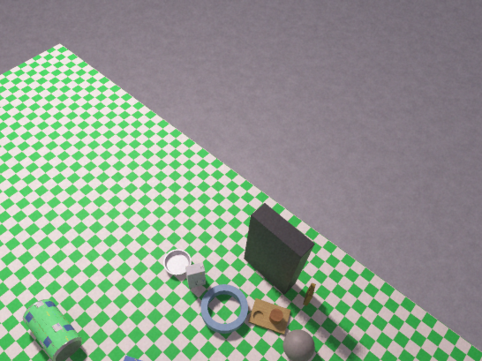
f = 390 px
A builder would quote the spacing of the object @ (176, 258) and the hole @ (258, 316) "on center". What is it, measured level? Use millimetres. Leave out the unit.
228
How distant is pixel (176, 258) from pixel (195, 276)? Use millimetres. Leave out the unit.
104
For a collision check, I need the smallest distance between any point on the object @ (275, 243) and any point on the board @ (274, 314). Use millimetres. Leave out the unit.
32
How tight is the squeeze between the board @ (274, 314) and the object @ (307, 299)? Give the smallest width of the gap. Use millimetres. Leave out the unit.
34
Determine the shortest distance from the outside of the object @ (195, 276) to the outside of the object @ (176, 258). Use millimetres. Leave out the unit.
13
